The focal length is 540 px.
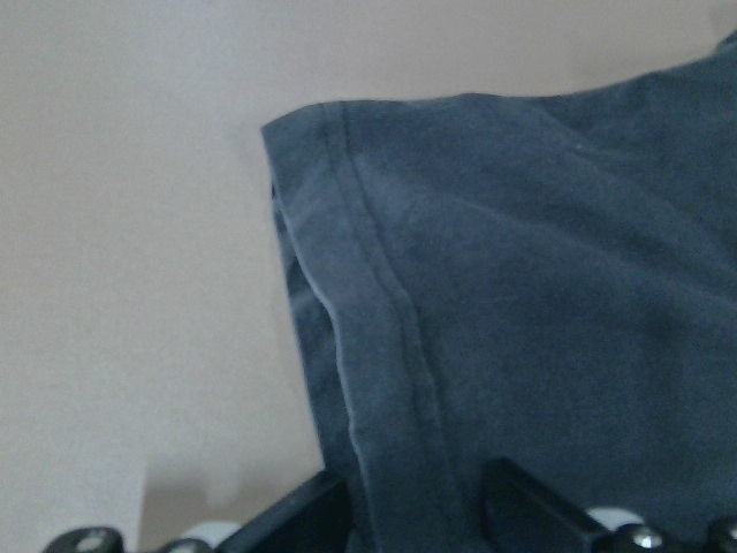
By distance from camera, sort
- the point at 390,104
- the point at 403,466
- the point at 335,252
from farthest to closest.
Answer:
the point at 390,104, the point at 335,252, the point at 403,466

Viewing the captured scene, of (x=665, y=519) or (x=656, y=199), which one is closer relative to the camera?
(x=665, y=519)

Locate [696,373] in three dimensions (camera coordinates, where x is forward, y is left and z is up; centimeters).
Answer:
(14.9, -9.1, -2.6)

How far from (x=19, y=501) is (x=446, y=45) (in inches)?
7.35

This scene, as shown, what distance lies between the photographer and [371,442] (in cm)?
13.3

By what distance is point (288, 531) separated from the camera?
101 mm

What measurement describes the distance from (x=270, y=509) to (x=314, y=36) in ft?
0.49

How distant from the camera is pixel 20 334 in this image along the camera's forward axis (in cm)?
14.6

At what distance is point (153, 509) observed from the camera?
13.6 cm

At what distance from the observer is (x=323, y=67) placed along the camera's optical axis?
0.590 ft

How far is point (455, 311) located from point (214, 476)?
78 millimetres

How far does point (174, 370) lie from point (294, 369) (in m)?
0.03

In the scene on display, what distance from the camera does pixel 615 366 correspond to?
14.8 centimetres

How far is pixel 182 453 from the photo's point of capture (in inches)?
5.55

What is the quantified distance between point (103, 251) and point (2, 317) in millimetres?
31

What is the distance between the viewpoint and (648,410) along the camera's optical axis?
144 millimetres

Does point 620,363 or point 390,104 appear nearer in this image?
point 620,363

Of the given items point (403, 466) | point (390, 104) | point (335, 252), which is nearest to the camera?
point (403, 466)

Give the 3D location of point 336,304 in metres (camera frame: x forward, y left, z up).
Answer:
(0.146, 0.009, -0.007)

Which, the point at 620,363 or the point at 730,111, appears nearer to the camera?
the point at 620,363

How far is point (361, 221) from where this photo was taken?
15.8cm

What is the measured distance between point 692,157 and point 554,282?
2.85 inches

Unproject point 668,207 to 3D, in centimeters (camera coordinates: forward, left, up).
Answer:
(17.0, -9.5, 2.3)
